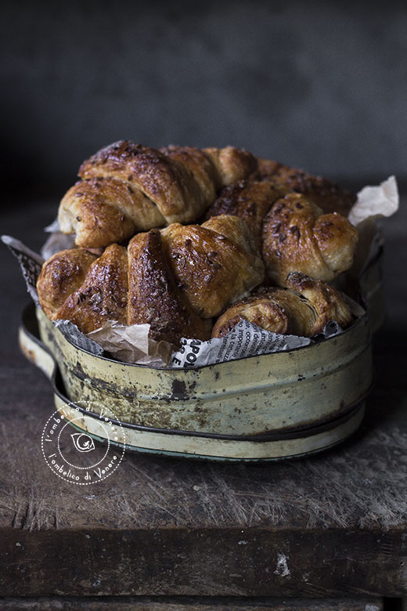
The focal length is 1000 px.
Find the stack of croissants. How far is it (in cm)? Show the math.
Position in the image: (199, 244)
Edge pixels: (52, 256), (354, 247)
Apparent size = √((354 − 52)² + (256 − 247)²) = 302 px
Physical size ≈ 18.6 cm
Distance from the camera = focal length × physical size / apparent size = 1000 × 18.6 / 302 = 61.6 cm
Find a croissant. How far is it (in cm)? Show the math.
Position in the image: (154, 279)
Edge pixels: (38, 298), (262, 263)
Apparent size = √((262 − 38)² + (298 − 263)²) = 227 px
Physical size ≈ 13.2 cm
Distance from the camera = focal length × physical size / apparent size = 1000 × 13.2 / 227 = 58.1 cm
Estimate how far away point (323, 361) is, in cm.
57.1
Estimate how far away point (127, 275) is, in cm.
58.8
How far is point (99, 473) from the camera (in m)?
0.601
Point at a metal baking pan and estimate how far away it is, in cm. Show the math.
Position in the image: (220, 392)
Edge pixels: (54, 395), (370, 385)
Apparent size = √((370 − 54)² + (395 − 385)²) = 316 px
Physical size ≈ 18.2 cm
Distance from the camera = focal length × physical size / apparent size = 1000 × 18.2 / 316 = 57.6 cm
